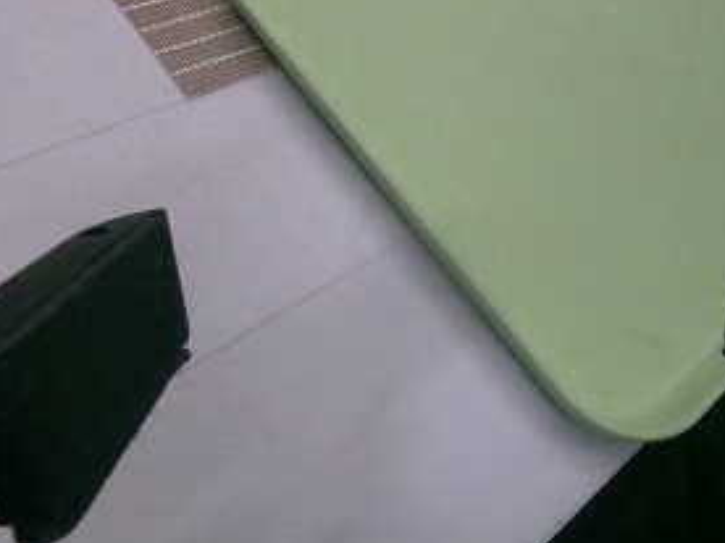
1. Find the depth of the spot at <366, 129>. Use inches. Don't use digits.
nine inches
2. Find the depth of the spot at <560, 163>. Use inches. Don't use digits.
nine inches
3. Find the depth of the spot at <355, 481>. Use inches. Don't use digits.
seven inches
